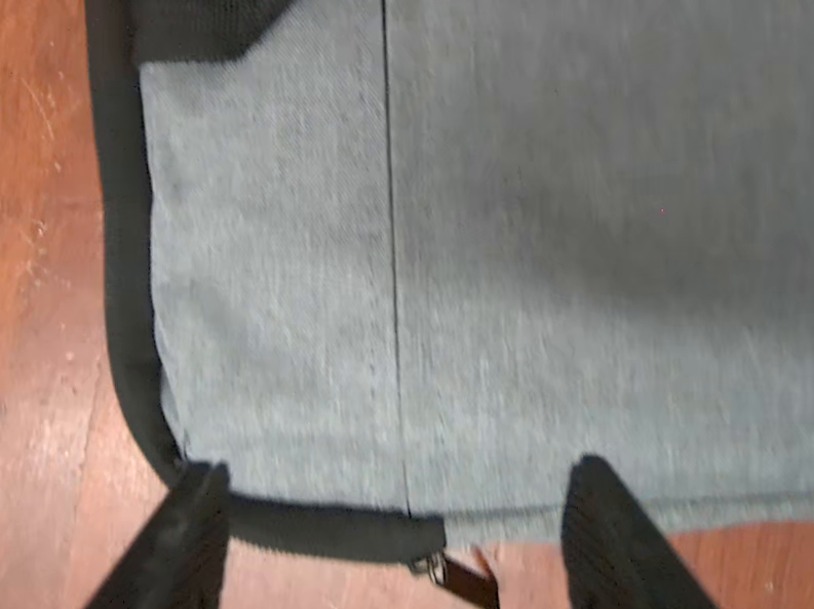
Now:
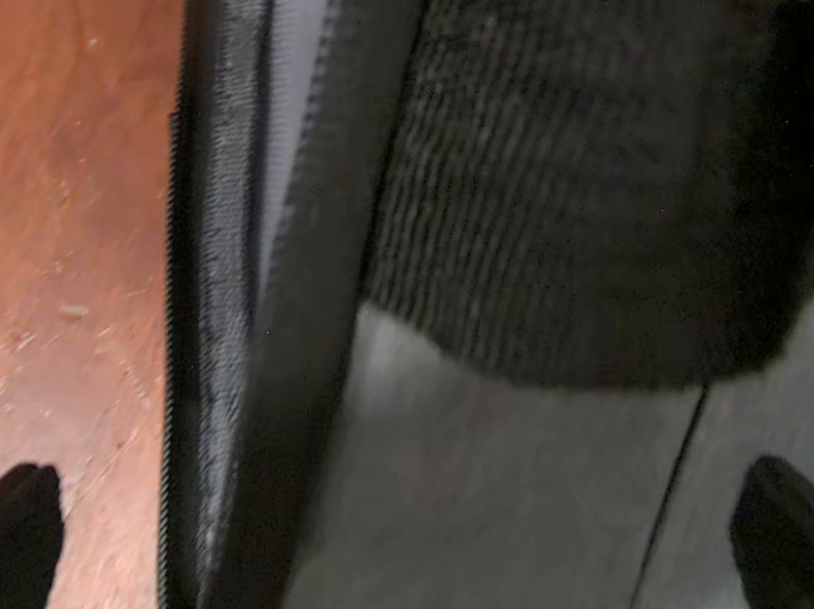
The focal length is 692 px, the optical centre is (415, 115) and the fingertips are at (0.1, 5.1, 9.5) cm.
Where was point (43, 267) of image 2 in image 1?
[46, 167]
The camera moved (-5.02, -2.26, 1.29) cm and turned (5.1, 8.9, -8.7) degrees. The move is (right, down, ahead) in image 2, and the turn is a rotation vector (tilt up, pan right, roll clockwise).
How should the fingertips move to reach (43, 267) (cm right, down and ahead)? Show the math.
Same point in image 1: (46, 167)
Lens distortion: small
Without the rotation = (46, 167) rotated by (-5.1, -8.9, 8.7) degrees = (-118, 166)
Shift in x = -118 - 43 = -161 px
Pixels from centre = -118 - 415 = -533 px
Depth = (focal length * move right - pixels from centre * move ahead) / shift = (692 * (-5.02) - (-533) * 1.29) / (-161) = (-3473.84 - (-687.57)) / (-161) = -2786.27 / (-161) = 17.3 cm
Right of the camera ~ -9.3 cm
Down from the camera ~ 3.5 cm
From the fingertips = (right, down, depth) - fingertips = (-9.3, 3.5, 17.3) - (0.1, 5.1, 9.5) = (-9.4, -1.6, 7.8) cm
Between the fingers? no
